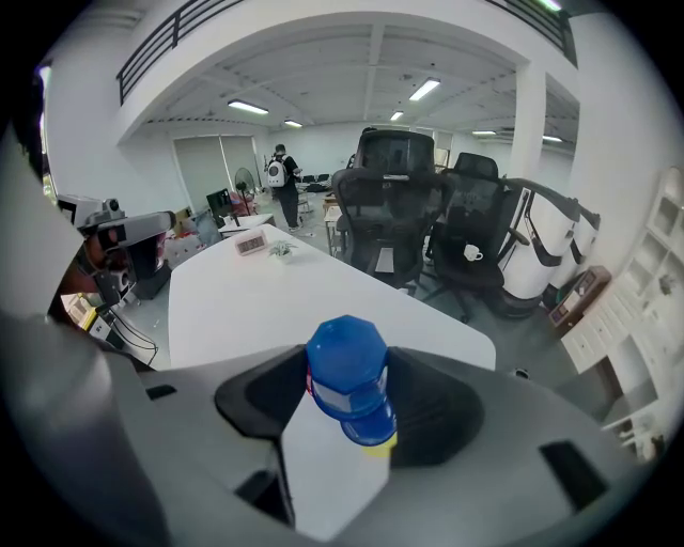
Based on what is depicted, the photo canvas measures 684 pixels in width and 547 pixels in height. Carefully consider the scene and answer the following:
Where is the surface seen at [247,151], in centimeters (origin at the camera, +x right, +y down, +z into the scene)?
(-330.0, -388.4, 411.9)

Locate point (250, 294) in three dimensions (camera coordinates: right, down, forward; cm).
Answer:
(-29.2, 7.9, 44.1)

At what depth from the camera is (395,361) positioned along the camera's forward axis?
83 mm

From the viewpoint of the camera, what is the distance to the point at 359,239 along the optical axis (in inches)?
34.33

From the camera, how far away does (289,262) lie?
561 mm

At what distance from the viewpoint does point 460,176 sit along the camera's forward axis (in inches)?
38.57

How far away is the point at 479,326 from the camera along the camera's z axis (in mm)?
1029

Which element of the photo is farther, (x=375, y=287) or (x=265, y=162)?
(x=265, y=162)

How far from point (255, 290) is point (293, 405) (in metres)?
0.456

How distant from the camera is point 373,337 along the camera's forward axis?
0.095 m

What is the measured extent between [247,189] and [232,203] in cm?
75.3

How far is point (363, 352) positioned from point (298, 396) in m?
0.049

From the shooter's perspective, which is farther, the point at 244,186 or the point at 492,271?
the point at 244,186

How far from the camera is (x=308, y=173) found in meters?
5.397

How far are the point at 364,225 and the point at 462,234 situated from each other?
916 millimetres

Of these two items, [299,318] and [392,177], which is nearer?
[299,318]

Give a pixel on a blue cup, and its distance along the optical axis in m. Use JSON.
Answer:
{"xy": [348, 375], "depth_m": 0.080}

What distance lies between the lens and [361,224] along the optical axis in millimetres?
798
